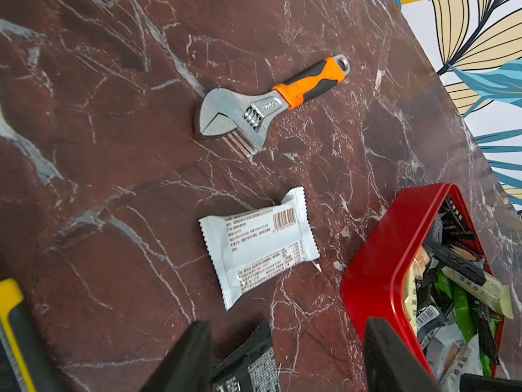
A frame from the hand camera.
Does the yellow-black utility knife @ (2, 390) appear on the left or right relative to the tool tip?
[A] right [B] left
[B] left
In the wrist image, what vertical offset does the yellow-black utility knife have from the end effector's pointing axis?
[A] 51 mm down [B] 51 mm up
[A] 51 mm down
Checking alignment with the red tray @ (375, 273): does the arm go left or right?
[A] right [B] left
[A] right
remaining gripper advance to the yellow-black utility knife?
11 mm
